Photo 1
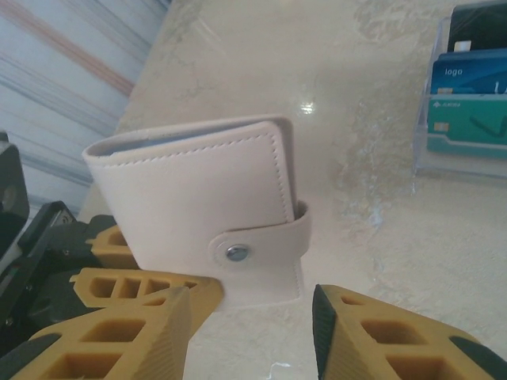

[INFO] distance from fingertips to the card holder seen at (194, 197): 44 mm
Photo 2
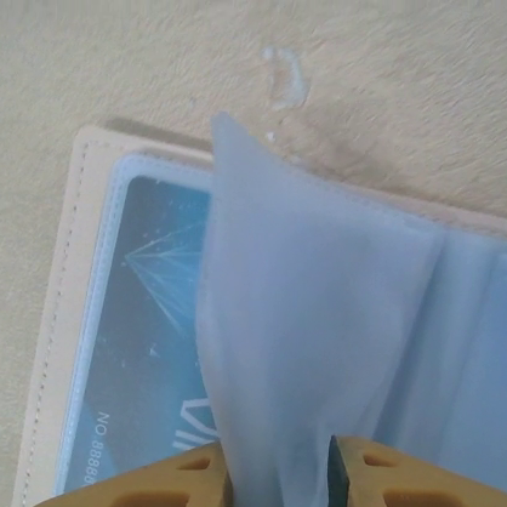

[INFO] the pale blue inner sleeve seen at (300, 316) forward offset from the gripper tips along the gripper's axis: 26 mm
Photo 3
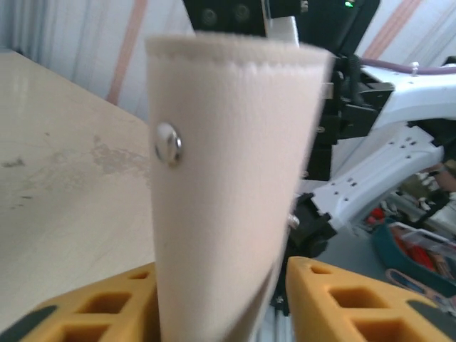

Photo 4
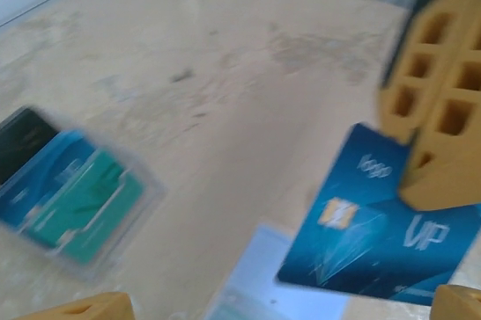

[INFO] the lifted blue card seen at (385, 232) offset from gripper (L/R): right: 35 mm
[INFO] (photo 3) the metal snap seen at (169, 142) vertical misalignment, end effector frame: up: 55 mm
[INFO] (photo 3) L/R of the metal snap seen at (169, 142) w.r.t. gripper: left
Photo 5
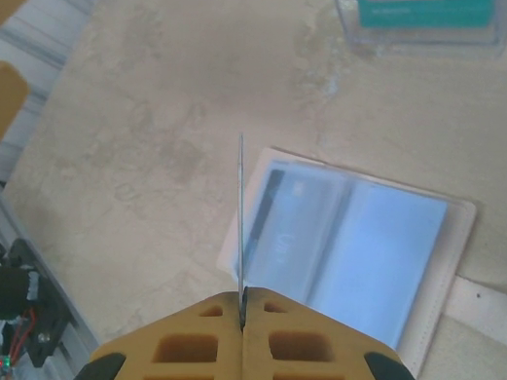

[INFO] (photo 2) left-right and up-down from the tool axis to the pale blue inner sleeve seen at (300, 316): right: 3 mm, then up: 17 mm
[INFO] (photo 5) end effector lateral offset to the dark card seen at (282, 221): right: 26 mm
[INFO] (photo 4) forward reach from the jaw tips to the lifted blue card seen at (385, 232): 25 mm
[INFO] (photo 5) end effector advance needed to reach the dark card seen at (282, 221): 166 mm
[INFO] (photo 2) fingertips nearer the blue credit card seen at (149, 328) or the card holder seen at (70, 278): the blue credit card
